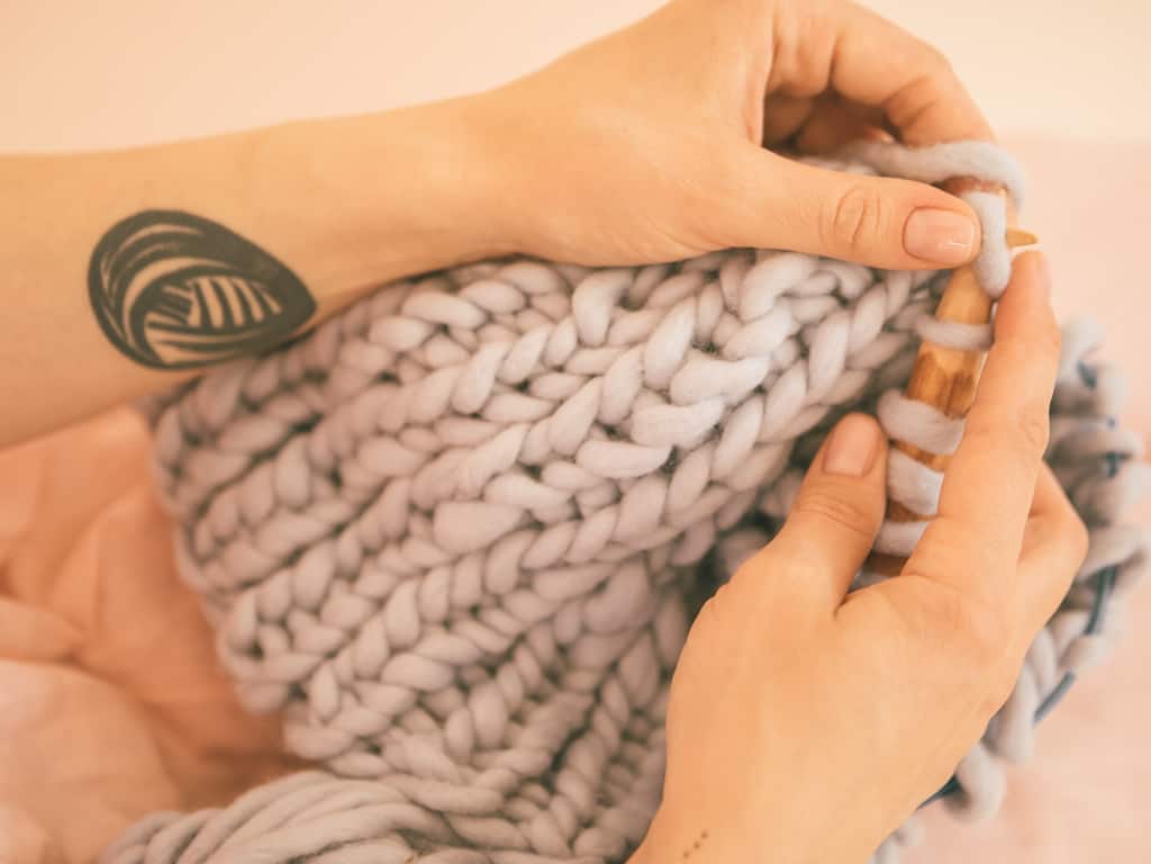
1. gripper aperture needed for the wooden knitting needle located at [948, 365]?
around 14 mm
